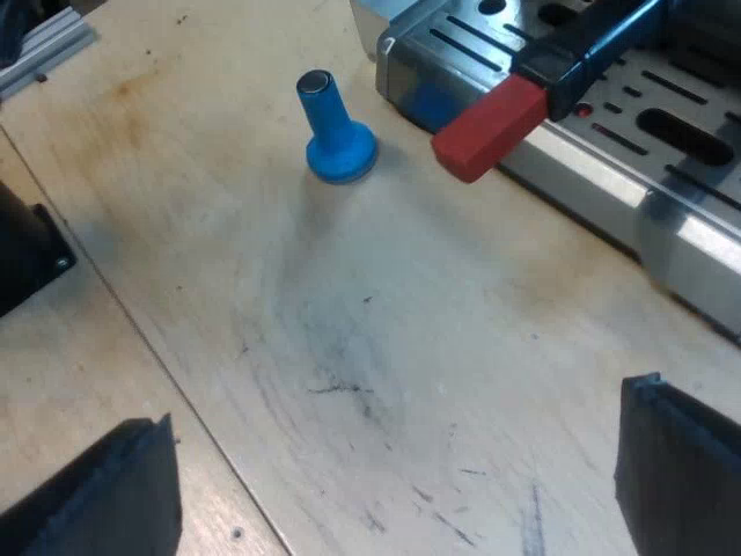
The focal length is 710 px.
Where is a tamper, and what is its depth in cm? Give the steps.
Location: (336, 129)
Edge pixels: (296, 86), (360, 177)
Apparent size = √((360 − 296)² + (177 − 86)²) = 111 px
Physical size ≈ 7.5 cm
Distance from the camera = focal length × physical size / apparent size = 710 × 7.5 / 111 = 48.0 cm
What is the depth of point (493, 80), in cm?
43.3
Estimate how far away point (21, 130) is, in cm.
61.7
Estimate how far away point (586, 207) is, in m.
0.395
